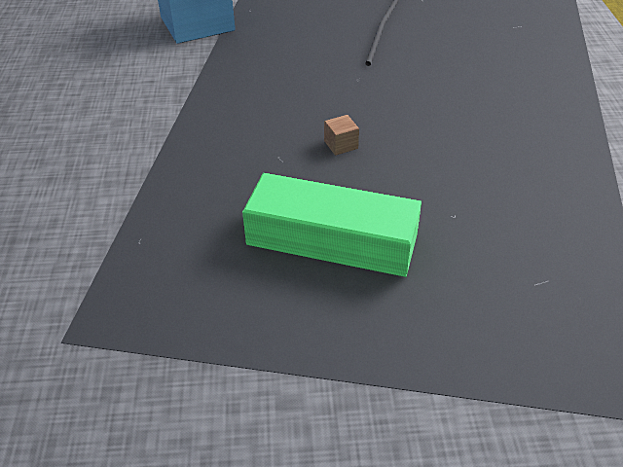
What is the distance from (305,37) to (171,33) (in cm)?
13.2

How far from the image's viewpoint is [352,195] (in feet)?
1.504

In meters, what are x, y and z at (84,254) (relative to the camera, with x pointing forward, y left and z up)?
(0.471, 0.157, -0.014)

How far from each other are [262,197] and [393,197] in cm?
8.8

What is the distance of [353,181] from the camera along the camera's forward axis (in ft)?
1.707

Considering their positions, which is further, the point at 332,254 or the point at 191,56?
the point at 191,56

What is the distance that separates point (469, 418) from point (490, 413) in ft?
0.040

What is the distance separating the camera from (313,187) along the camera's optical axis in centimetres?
46.4

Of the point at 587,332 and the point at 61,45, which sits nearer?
the point at 587,332

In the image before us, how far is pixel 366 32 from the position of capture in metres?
0.679

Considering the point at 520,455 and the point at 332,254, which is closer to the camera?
the point at 520,455

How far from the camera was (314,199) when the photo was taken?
45.5cm

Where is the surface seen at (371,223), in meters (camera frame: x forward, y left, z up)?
(0.439, -0.039, 0.007)

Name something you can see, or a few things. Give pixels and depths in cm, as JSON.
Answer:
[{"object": "block", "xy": [332, 223], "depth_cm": 43.9}]

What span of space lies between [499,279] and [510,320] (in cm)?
3.4

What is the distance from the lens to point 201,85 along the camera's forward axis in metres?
0.616

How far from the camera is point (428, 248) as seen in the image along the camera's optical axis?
470 millimetres

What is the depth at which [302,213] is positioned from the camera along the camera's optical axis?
1.464ft
